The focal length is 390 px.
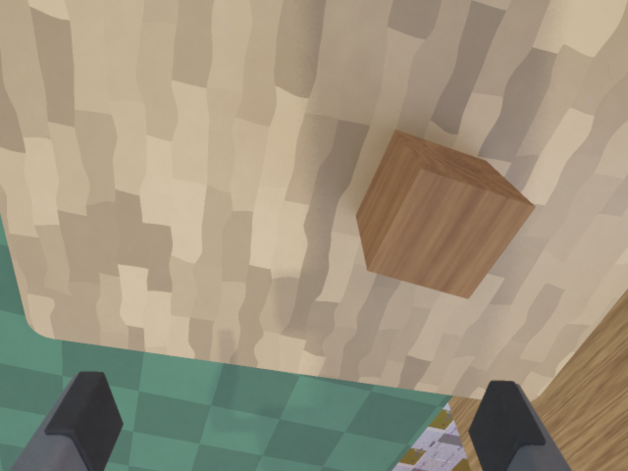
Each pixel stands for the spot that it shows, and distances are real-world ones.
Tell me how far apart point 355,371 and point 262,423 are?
0.101 meters

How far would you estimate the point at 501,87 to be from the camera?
182mm

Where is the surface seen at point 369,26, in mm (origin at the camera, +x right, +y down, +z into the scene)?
(24, -90, 168)

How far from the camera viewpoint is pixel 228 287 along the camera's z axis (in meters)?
0.243

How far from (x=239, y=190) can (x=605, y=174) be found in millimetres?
191

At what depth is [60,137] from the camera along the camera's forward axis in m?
0.191

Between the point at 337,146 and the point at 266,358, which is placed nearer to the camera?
the point at 337,146

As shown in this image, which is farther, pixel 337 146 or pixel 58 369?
pixel 58 369

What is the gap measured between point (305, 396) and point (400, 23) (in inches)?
10.28

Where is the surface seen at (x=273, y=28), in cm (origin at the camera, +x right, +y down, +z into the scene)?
(-1.8, -9.0, 16.8)

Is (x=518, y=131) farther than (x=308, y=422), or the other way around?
(x=308, y=422)

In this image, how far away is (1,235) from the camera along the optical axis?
0.224 m

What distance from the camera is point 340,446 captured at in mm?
341

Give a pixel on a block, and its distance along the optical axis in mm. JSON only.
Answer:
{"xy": [438, 216], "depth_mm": 159}

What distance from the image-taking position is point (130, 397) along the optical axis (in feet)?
0.998

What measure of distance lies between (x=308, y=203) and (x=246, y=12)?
0.095 m

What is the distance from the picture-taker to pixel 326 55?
17.4 centimetres

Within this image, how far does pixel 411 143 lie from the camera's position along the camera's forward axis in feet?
0.583
